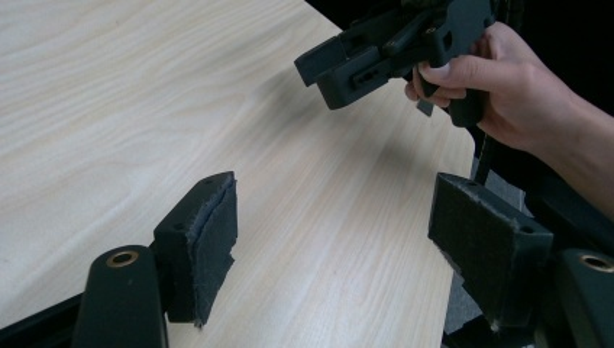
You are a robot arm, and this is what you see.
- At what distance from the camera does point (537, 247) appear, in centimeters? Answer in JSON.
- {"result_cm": 6.8}
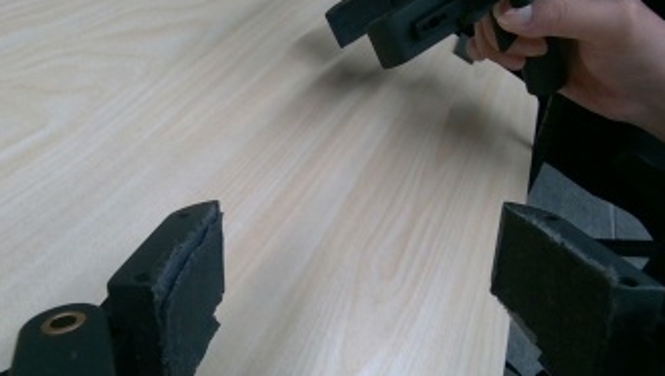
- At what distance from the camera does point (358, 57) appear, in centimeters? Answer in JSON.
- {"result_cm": 32.4}
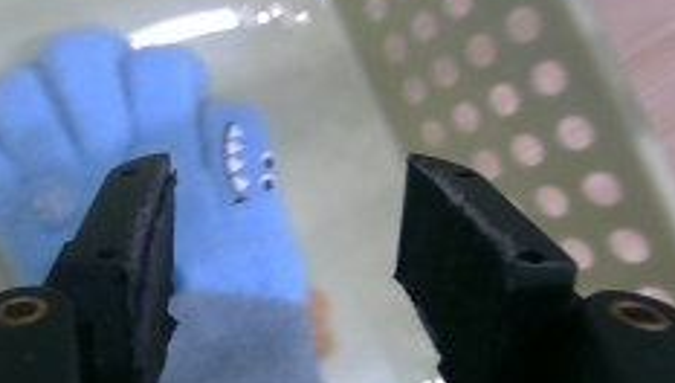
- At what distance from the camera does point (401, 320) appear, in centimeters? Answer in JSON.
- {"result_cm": 21.4}
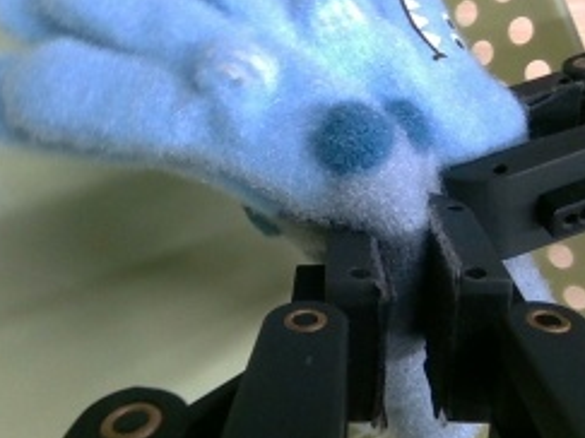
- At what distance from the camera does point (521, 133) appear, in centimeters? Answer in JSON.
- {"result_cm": 11.1}
